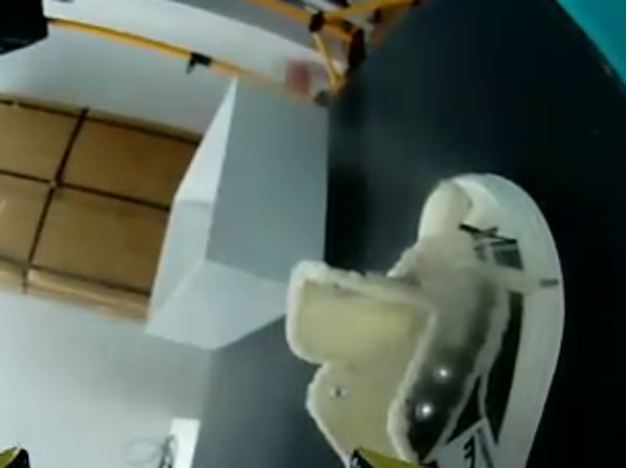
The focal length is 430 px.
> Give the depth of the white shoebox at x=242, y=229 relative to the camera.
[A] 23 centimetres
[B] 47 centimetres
B
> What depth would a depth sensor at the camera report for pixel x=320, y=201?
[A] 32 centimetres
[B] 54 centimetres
B
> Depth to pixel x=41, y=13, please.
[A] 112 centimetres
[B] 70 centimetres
A
